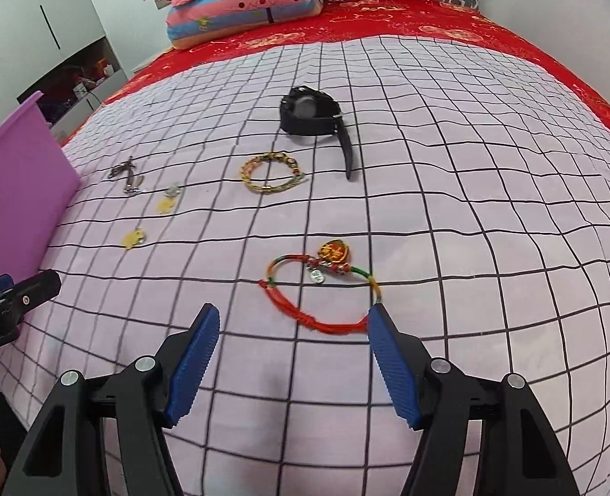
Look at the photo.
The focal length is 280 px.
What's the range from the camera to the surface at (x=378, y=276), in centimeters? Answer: 17.9 cm
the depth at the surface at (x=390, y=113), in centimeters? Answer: 29.5 cm
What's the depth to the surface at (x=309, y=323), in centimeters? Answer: 16.9 cm
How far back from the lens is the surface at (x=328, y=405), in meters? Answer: 0.140 m
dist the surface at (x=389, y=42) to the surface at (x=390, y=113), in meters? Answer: 0.378 m
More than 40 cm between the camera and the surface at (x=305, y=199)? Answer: no
